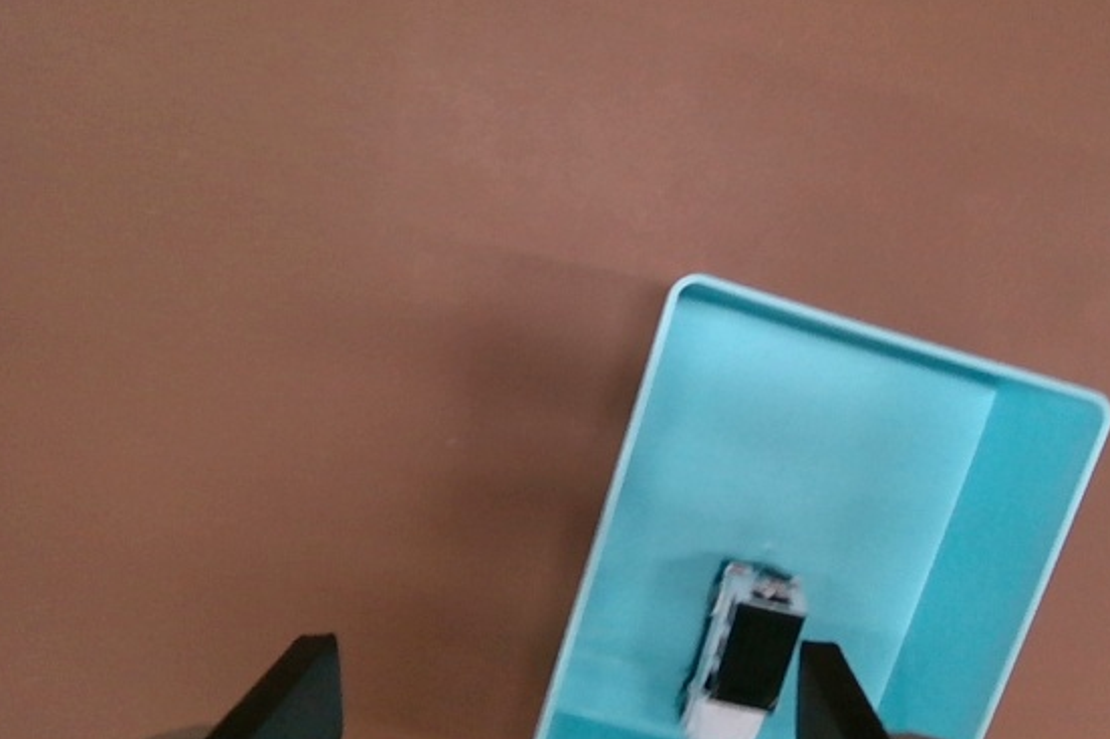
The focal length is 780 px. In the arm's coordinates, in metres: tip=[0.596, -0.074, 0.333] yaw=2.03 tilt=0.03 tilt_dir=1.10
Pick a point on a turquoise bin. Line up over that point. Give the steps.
Turquoise bin: pixel (897, 470)
Going straight down, the gripper lands at: (596, 398)
Error right in the image ≈ 0.194 m
Error up in the image ≈ -0.050 m
Image right, in the arm's axes = (cos(yaw), sin(yaw)) = (cos(2.03), sin(2.03)) = (-0.443, 0.896)
Image up, in the arm's axes = (-sin(yaw), cos(yaw)) = (-0.896, -0.443)
Move = error right * image right + error up * image up = 0.194 * (-0.443, 0.896) + (-0.050) * (-0.896, -0.443) = (-0.041, 0.196) m
Goal = tip + move = (0.596, -0.074) + (-0.041, 0.196) = (0.555, 0.122) m
Length of the move = sqrt((-0.041)^2 + 0.196^2) = 0.200 m
Lined up already (within 0.02 m)? 0.200 >= 0.02, so no
